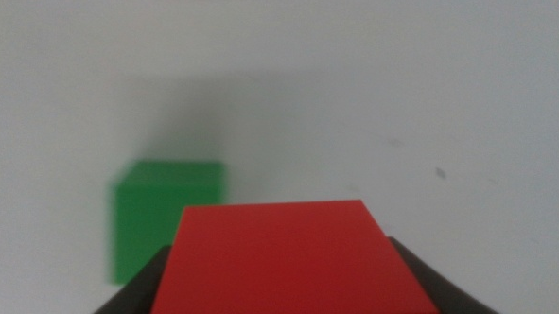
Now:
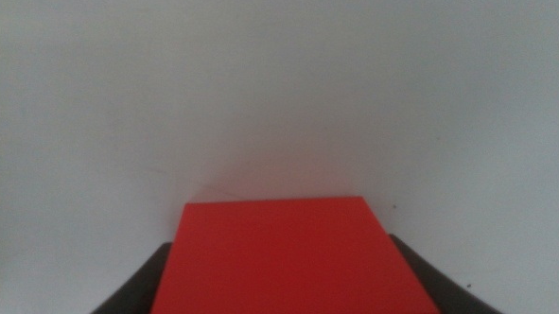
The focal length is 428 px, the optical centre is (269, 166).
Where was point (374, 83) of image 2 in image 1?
[431, 82]
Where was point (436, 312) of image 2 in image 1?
on the gripper
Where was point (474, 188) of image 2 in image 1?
[483, 130]
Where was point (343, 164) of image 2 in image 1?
[420, 120]
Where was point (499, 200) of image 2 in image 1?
[496, 136]
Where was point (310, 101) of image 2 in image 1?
[404, 92]
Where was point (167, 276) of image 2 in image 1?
on the gripper
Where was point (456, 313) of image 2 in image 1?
on the gripper
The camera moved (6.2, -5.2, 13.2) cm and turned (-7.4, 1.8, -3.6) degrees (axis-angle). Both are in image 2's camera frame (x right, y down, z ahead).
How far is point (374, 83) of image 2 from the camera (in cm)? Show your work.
Same point in image 1: (431, 82)
Lens distortion: small
Corrected for the turn = (431, 82) rotated by (7.4, -1.8, 3.6) degrees = (428, 34)
Disparity in x = 428 − 374 = 54 px
Pixels from centre = 428 − 269 = 159 px
Depth = (focal length × move right − pixels from centre × move ahead) ÷ disparity = (428 × 6.2 − 159 × 13.2) ÷ 54 = (2653.6 − 2098.8) ÷ 54 = 554.8 ÷ 54 = 10.3 cm
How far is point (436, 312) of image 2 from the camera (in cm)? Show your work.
Same point in image 1: it moves with the camera, so can't triangulate
Depth by eye ≈ 8.1 cm
